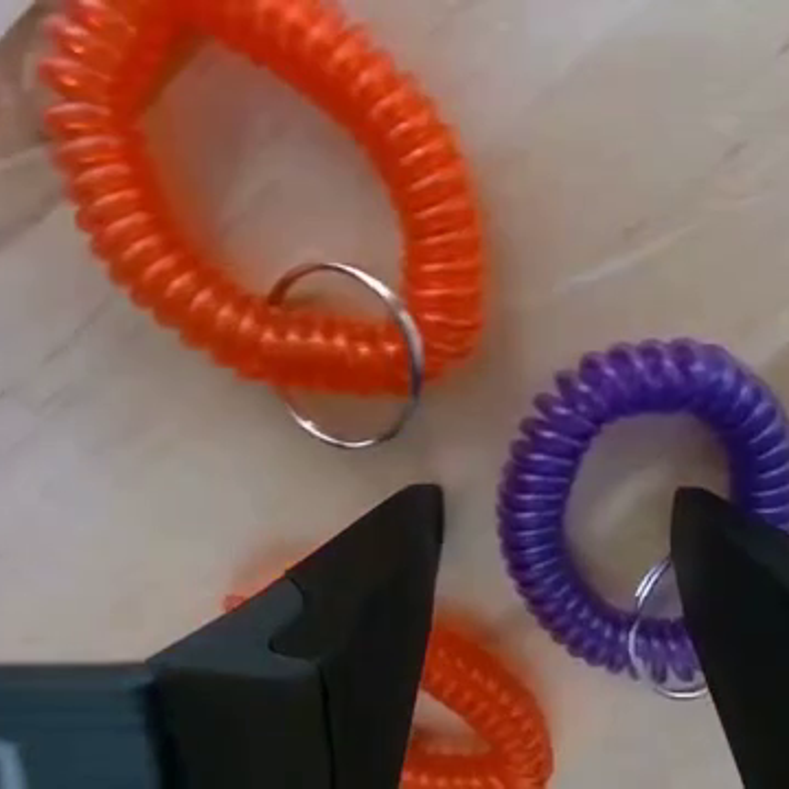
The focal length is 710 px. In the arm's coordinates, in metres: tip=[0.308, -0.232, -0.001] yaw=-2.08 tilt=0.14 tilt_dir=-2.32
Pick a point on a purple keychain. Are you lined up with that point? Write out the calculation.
Purple keychain: pixel (649, 516)
Going straight down, the gripper lands at: (566, 525)
Gap right in the image ≈ 0.013 m
Gap up in the image ≈ 0.001 m
Image right, in the arm's axes = (cos(yaw), sin(yaw)) = (cos(-2.08), sin(-2.08)) = (-0.487, -0.873)
Image up, in the arm's axes = (-sin(yaw), cos(yaw)) = (0.873, -0.487)
Move = gap right × image right + gap up × image up = 0.013 × (-0.487, -0.873) + 0.001 × (0.873, -0.487) = (-0.005, -0.012) m
New position = tip + move = (0.308, -0.232) + (-0.005, -0.012) = (0.303, -0.244) m
Distance to move = √((-0.005)² + (-0.012)²) = 0.013 m
Lined up (within 0.02 m)? 0.013 < 0.02, so yes
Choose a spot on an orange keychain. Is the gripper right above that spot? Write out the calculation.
Orange keychain: pixel (266, 200)
Going straight down, the gripper lands at: (566, 525)
Gap right in the image ≈ -0.039 m
Gap up in the image ≈ 0.049 m
Image right, in the arm's axes = (cos(yaw), sin(yaw)) = (cos(-2.08), sin(-2.08)) = (-0.487, -0.873)
Image up, in the arm's axes = (-sin(yaw), cos(yaw)) = (0.873, -0.487)
Move = gap right × image right + gap up × image up = -0.039 × (-0.487, -0.873) + 0.049 × (0.873, -0.487) = (0.062, 0.010) m
New position = tip + move = (0.308, -0.232) + (0.062, 0.010) = (0.370, -0.222) m
Distance to move = √(0.062² + 0.010²) = 0.063 m
Lined up (within 0.02 m)? 0.063 ≥ 0.02, so no
